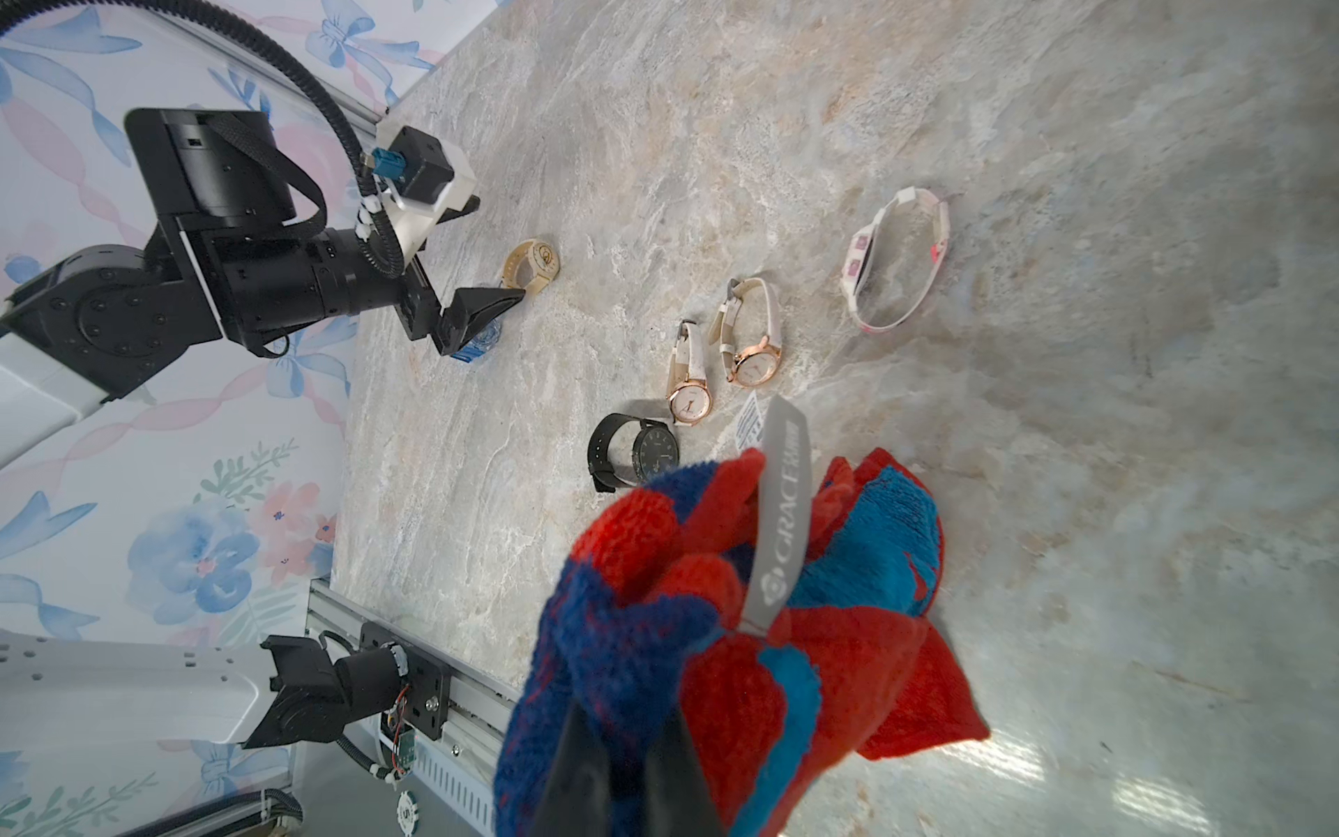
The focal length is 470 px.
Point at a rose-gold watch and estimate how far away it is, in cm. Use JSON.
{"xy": [750, 364], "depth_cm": 29.9}
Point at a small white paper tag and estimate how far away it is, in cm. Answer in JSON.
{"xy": [746, 413], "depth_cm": 31.6}
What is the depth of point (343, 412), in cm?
79.1
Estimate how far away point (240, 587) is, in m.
0.677
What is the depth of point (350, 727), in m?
0.590
